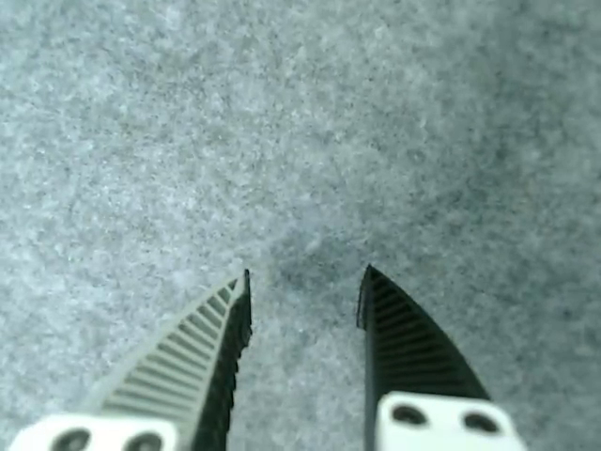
Judge whether the spot at (79,397) lies more than 20 cm away from the camera. Format: JSON -> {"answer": false}
How far away from the viewer does the spot at (506,60) sit in centimeters? Format: JSON -> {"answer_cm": 11.9}
What is the depth value of the spot at (292,346) in centimeters? Format: JSON -> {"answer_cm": 13.5}
Compute the depth of the spot at (63,263) in camera coordinates. Give it in centimeters. Format: JSON -> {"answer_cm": 13.3}
Compute the depth of the spot at (33,143) in camera coordinates. Give it in centimeters. Format: JSON -> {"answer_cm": 12.8}
In this picture, how far from the camera is the spot at (44,178) in centimeters? Format: JSON -> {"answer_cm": 12.9}
